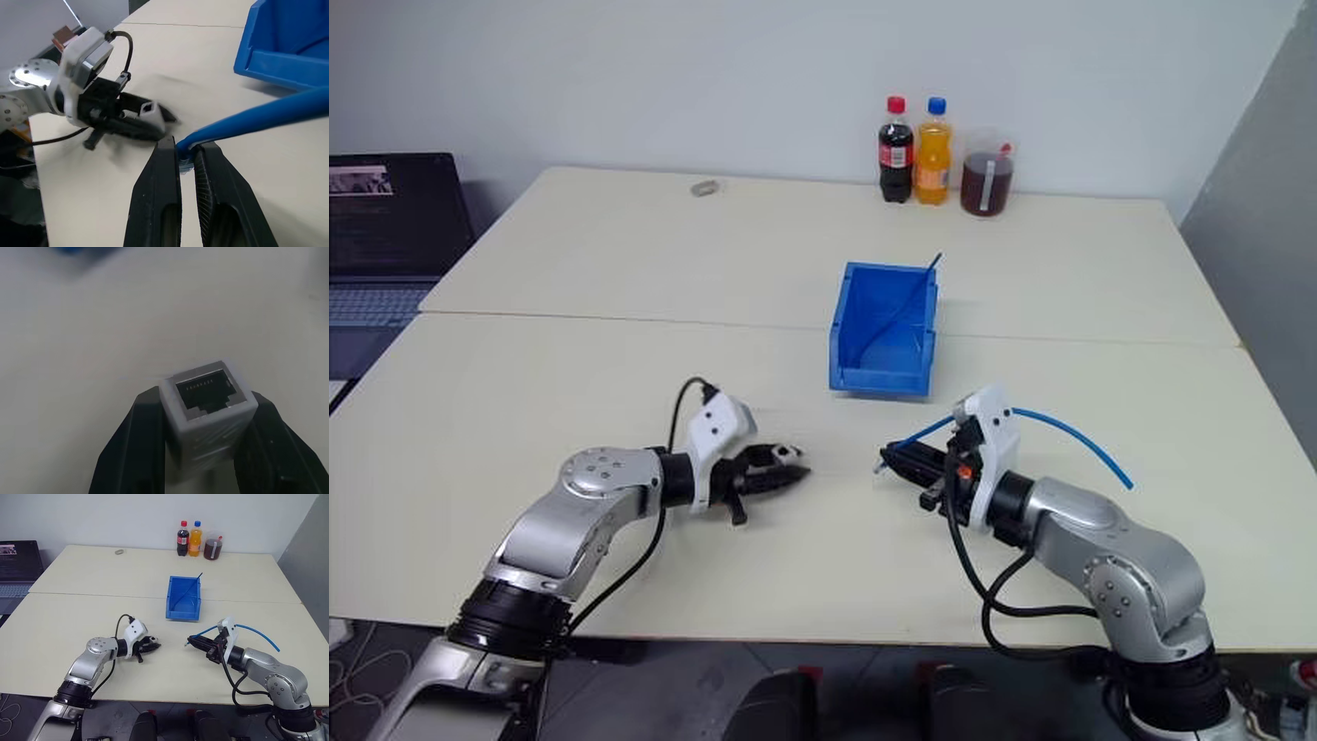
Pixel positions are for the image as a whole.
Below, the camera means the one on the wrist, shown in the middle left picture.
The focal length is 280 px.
How do the white coupler at column 207, row 404 and the point at column 71, row 255 compare, which is closer to the camera?
Answer: the white coupler at column 207, row 404
Please tell me whether the point at column 67, row 250 or the point at column 140, row 456 is farther from the camera.
Answer: the point at column 67, row 250
Depth to the point at column 202, row 487, please. In millimeters, please. No need to be exact. Don't use digits.
Answer: ninety millimetres
depth of the point at column 189, row 384
In millimeters, please. No need to be exact. Don't use digits.
Answer: seventy-five millimetres
What's the camera's distance to the point at column 246, row 466 in millimeters? No need to be exact. Don't use digits.
Answer: seventy-six millimetres
What depth would a depth sensor at the camera report for the point at column 276, row 447 in millimeters? No need to be exact. Don't use digits.
Answer: sixty-four millimetres
Calculate the distance from the white coupler at column 207, row 404 to the point at column 246, row 466. In millimeters, please. No need to be exact. Don't use digits.
Answer: twenty-two millimetres
